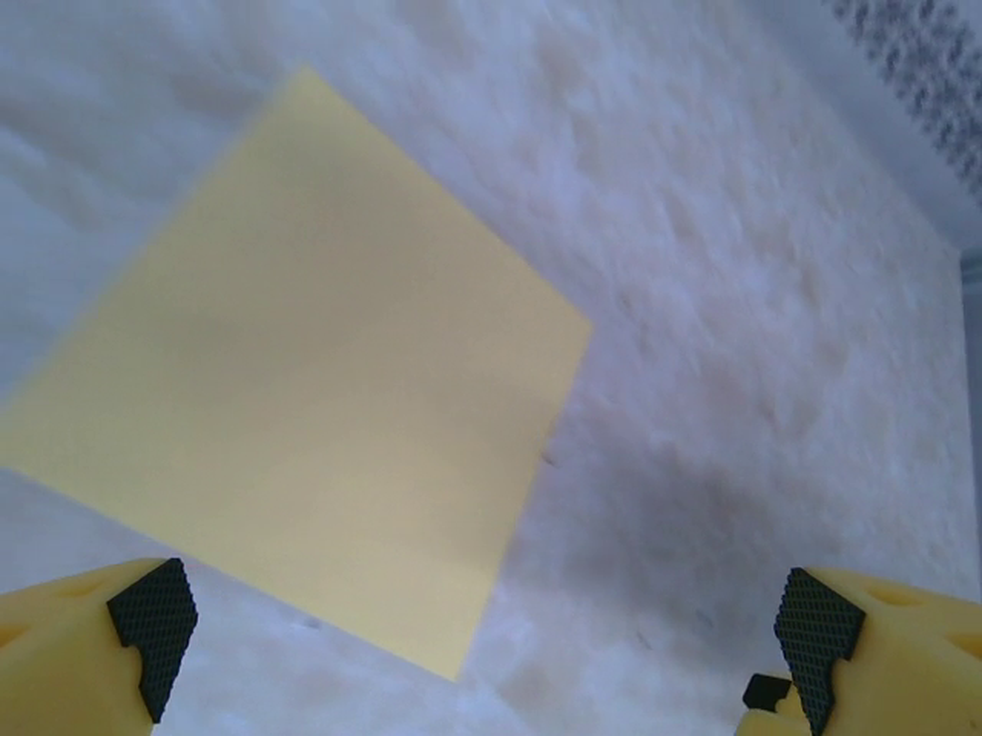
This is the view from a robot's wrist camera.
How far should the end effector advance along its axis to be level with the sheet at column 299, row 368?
Close to 5.5 inches.
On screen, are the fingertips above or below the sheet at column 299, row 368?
In the image, the fingertips are below the sheet at column 299, row 368.
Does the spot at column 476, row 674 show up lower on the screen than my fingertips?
Yes.
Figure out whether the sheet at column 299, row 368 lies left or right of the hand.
Pretty sure it's left.
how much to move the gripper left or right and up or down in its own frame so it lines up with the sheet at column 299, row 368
Go 2.8 inches left and 1.1 inches down.
